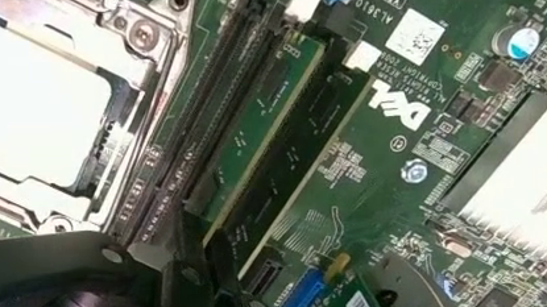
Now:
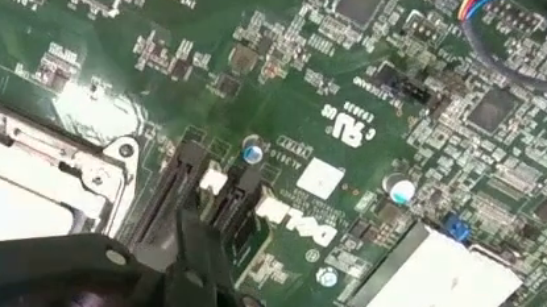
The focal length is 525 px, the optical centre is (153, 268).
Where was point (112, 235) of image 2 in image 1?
[158, 117]
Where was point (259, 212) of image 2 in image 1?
[349, 63]
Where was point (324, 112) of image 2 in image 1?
out of view
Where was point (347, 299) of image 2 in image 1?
[436, 202]
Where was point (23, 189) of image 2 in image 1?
[51, 52]
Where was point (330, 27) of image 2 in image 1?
out of view
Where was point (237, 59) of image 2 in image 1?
out of view
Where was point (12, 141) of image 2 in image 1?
out of view
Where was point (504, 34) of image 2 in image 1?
out of view
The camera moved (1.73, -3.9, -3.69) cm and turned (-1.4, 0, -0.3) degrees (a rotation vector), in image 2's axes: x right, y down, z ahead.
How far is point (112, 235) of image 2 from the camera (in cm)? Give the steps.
Match in image 1: (158, 117)
Lens distortion: small
Without the rotation = (158, 117) rotated by (1.4, 0, 0.3) degrees = (159, 103)
Parallax in y = 103 - 235 = -132 px
Pixels from centre = 103 - 268 = -165 px
Depth = (focal length × move down - pixels from centre × move ahead) / parallax = (525 × (-3.9) - (-165) × (-3.69)) / (-132) = (-2047.5 - 608.85) / (-132) = -2656.35 / (-132) = 20.1 cm
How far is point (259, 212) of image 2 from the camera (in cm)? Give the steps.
Match in image 1: (349, 63)
Lens distortion: small
Without the rotation = (349, 63) rotated by (1.4, 0, 0.3) degrees = (352, 49)
Parallax in y = 49 - 212 = -163 px
Pixels from centre = 49 - 268 = -219 px
Depth = (focal length × move down - pixels from centre × move ahead) / parallax = (525 × (-3.9) - (-219) × (-3.69)) / (-163) = (-2047.5 - 808.11) / (-163) = -2855.61 / (-163) = 17.5 cm
